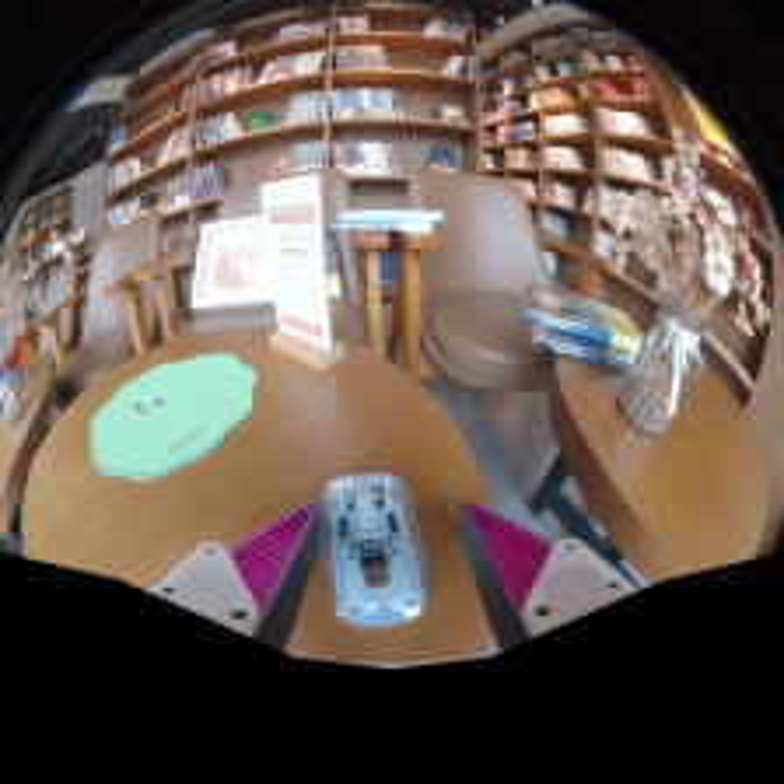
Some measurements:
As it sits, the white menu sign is 207 millimeters tall.
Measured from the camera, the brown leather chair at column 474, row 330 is 664 millimeters away.
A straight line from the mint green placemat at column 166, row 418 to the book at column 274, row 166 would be 1973 millimeters long.
